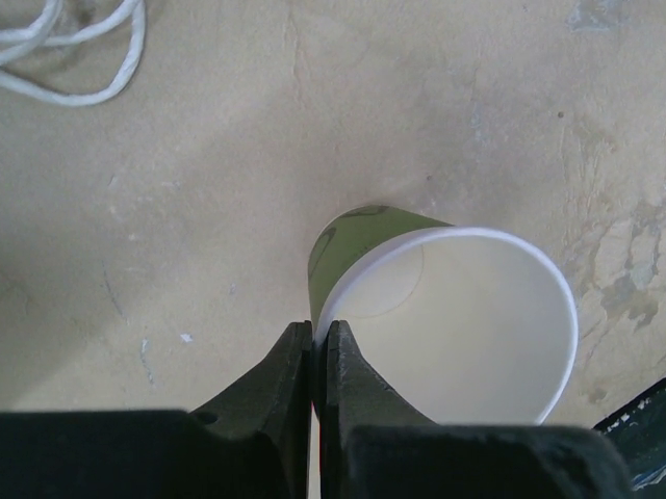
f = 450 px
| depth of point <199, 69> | 20 centimetres |
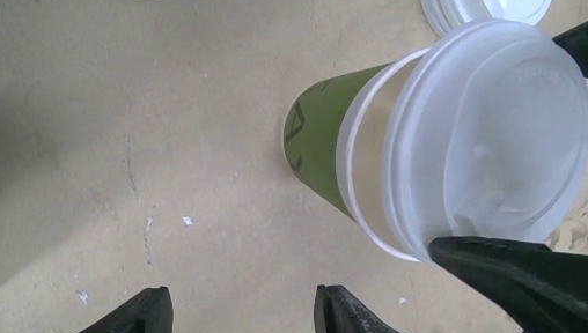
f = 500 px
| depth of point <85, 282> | 26 centimetres |
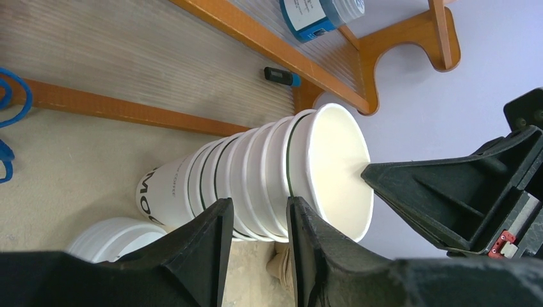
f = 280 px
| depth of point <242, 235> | 20 centimetres |
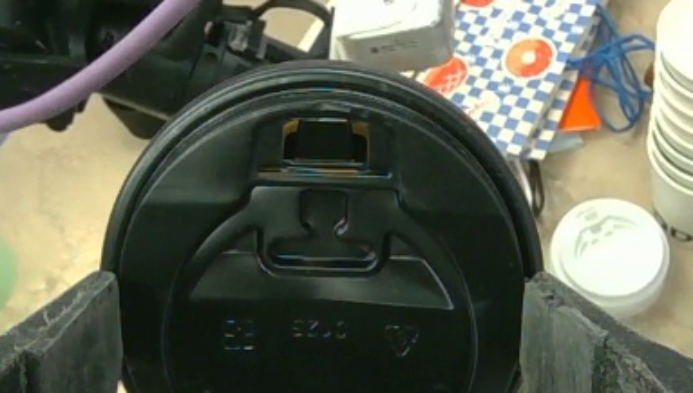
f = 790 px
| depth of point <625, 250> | 61 centimetres |
